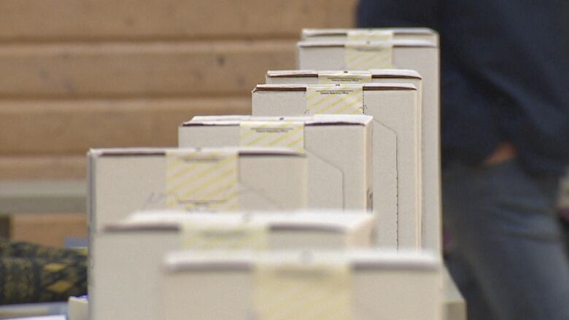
[request] How far is the cardboard ballot box @ 193,180 from me, looking through this camera (cm)? No need to be exact.
[reply] 189cm.
[request] Estimate how far the yellow striped tape seal @ 225,236 lies from the cardboard ballot box @ 193,180 in the physical scene. Report lengths in cm. No need to be exact.
[reply] 25cm.
[request] Camera-to-yellow security tape @ 202,180 range (cm)? No need to be exact.
[reply] 189cm.
[request] What's the 3D distance the surface at 251,198 to the yellow security tape @ 202,180 (cm)? No need to be exact.
[reply] 6cm.
[request] I need to know which is nearer the camera, the surface at 127,185 or the surface at 180,271.
[reply] The surface at 180,271.
[request] What depth does the camera see the yellow striped tape seal @ 225,236 at (cm)? No need to be exact.
[reply] 165cm.
[request] Estimate, in the real 3D scene, the distance from the surface at 180,271 to the surface at 127,185. Report lengths in cm. No need to be exact.
[reply] 37cm.
[request] Depth to the surface at 269,265, please. Report lengths in cm. No need to be exact.
[reply] 154cm.
